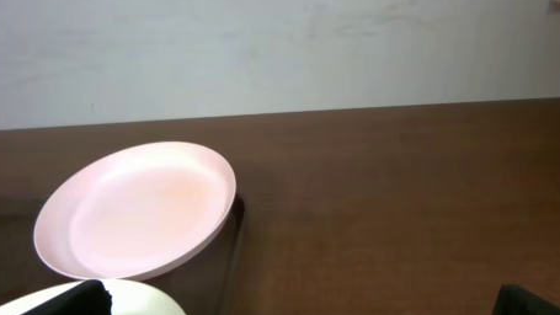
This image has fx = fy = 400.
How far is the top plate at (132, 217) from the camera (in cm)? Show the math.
True size ≈ 18.1 cm
Edge pixels: (41, 211), (228, 211)
Size in pixels = 228 - 41 = 187 px
Distance = focal length × true size / size in pixels = 400 × 18.1 / 187 = 38.7 cm
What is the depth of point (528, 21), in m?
0.560
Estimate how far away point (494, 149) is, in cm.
48.6
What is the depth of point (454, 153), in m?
0.484
